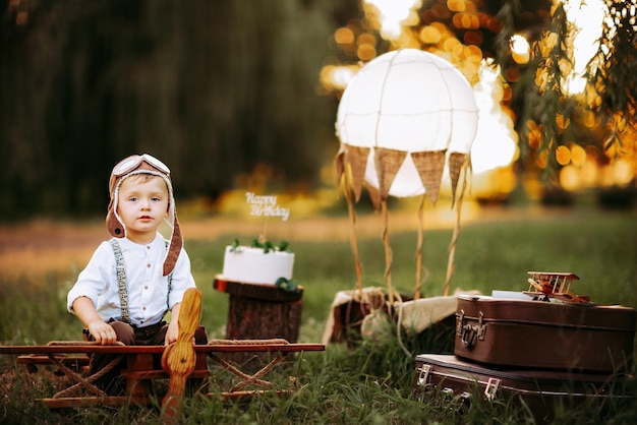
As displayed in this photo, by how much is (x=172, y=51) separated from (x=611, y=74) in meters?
8.81

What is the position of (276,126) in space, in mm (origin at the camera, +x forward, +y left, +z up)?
(13867, 769, 1565)

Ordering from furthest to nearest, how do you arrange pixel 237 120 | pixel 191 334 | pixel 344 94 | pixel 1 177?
pixel 237 120, pixel 1 177, pixel 344 94, pixel 191 334

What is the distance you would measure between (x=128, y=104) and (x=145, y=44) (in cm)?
100

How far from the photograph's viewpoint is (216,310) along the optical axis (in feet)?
20.9

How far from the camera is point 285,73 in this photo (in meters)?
13.5

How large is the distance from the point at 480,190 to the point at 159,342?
26.9m

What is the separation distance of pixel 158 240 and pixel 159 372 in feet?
2.05

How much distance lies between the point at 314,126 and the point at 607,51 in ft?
34.2

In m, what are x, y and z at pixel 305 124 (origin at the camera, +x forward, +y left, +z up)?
(14.20, 0.24, 1.64)

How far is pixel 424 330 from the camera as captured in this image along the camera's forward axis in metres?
4.36

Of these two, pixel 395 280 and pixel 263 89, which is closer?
pixel 395 280

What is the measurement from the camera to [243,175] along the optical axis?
14258mm

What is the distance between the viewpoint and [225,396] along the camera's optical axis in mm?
3244

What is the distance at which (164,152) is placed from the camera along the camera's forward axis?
11.9m

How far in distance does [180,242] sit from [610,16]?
262 cm

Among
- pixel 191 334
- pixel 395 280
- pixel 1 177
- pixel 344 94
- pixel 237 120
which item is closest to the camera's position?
pixel 191 334

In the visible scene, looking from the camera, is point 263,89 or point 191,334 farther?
point 263,89

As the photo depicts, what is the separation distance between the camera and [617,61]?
13.6ft

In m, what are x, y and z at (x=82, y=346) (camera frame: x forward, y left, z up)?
(2.96, 0.92, -0.52)

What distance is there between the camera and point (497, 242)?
11648 millimetres

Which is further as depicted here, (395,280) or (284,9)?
(284,9)

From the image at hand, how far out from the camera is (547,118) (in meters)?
4.48
